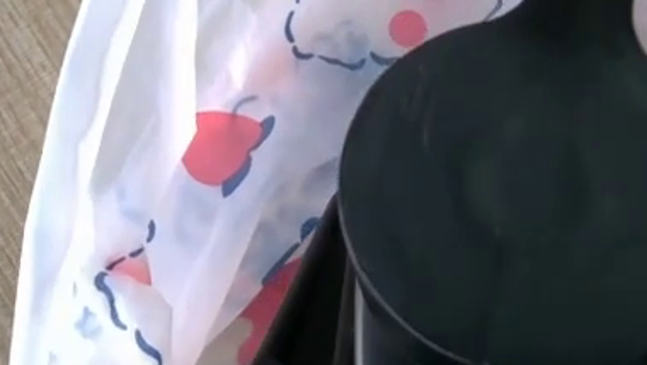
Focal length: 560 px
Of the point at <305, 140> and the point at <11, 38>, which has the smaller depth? point at <305, 140>
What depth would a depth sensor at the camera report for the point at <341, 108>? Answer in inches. 7.3
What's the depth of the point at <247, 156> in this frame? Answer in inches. 6.6
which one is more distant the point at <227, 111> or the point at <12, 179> point at <12, 179>
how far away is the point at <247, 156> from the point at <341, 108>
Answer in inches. 1.5
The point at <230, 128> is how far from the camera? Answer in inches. 6.7
